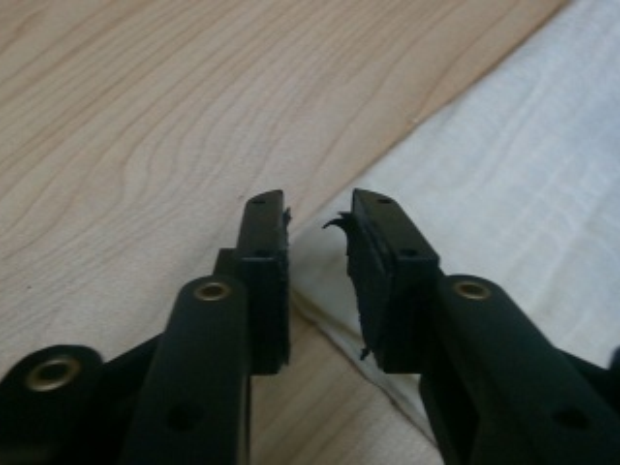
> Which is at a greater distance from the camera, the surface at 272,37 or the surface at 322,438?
the surface at 272,37
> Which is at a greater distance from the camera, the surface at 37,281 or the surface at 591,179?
the surface at 591,179
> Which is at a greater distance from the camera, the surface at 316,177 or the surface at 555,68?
the surface at 555,68
